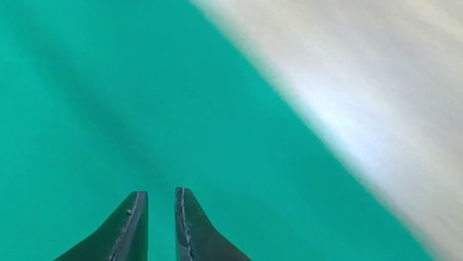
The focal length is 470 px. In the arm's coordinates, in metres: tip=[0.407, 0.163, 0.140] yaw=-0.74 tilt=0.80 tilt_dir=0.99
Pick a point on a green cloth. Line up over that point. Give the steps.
Green cloth: pixel (5, 71)
Spot straight below the gripper: (200, 157)
Offset right in the picture ≈ -0.112 m
Offset up in the picture ≈ 0.049 m
Picture right, in the arm's axes = (cos(yaw), sin(yaw)) = (cos(-0.74), sin(-0.74)) = (0.738, -0.674)
Picture up, in the arm's axes = (-sin(yaw), cos(yaw)) = (0.674, 0.738)
Move = offset right × picture right + offset up × picture up = -0.112 × (0.738, -0.674) + 0.049 × (0.674, 0.738) = (-0.050, 0.112) m
New position = tip + move = (0.407, 0.163) + (-0.050, 0.112) = (0.357, 0.275) m
Distance to move = √((-0.050)² + 0.112²) = 0.123 m
Already lined up (within 0.02 m)? 0.123 ≥ 0.02, so no
